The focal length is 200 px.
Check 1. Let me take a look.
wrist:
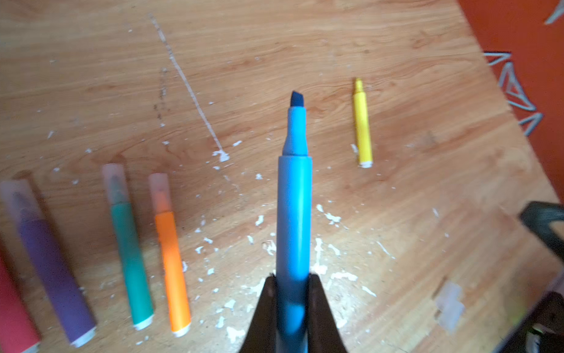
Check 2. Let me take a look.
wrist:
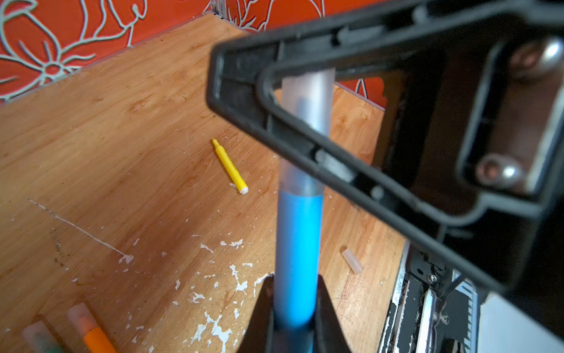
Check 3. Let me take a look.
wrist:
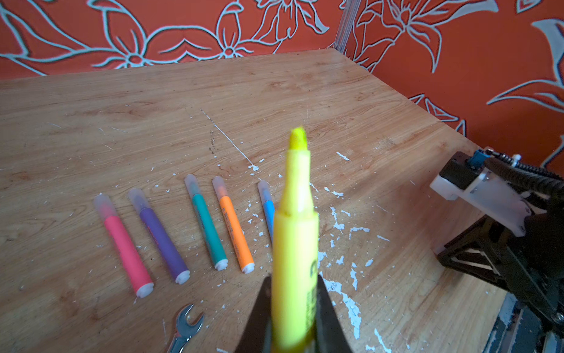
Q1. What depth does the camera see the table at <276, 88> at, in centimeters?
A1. 50.9cm

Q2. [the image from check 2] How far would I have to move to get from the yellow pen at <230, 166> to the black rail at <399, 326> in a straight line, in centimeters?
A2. 34.7cm

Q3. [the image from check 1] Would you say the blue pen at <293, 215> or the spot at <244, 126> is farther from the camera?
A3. The spot at <244, 126>

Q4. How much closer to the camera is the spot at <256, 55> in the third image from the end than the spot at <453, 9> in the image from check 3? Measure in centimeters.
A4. 25.4cm

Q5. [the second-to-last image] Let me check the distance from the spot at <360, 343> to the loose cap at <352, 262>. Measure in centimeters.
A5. 9.4cm

